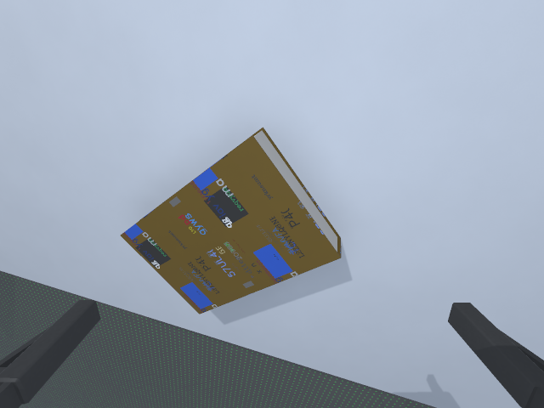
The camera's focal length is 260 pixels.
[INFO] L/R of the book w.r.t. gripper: Left
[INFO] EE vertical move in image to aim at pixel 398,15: Up
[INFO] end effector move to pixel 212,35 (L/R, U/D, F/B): 4 centimetres left; 11 centimetres up; 15 centimetres forward
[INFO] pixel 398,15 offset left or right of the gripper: 8 centimetres right
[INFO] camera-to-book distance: 22 centimetres
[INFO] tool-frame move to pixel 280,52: 0 centimetres right; 10 centimetres up; 14 centimetres forward
